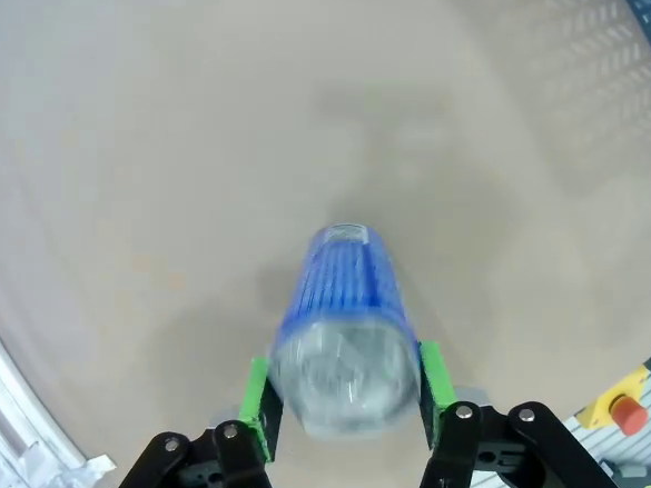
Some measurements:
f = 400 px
the surface at (334,48) depth from viewpoint - 230 mm
more remote of the blue can at pixel (346,326) and the surface at (177,147) - The surface at (177,147)
viewer distance to the surface at (41,349) - 282 mm
camera-to-surface at (131,260) distance - 262 mm
nearest to cam (the surface at (217,471)|the surface at (17,247)) - The surface at (217,471)
camera depth of the surface at (151,466) - 87 mm
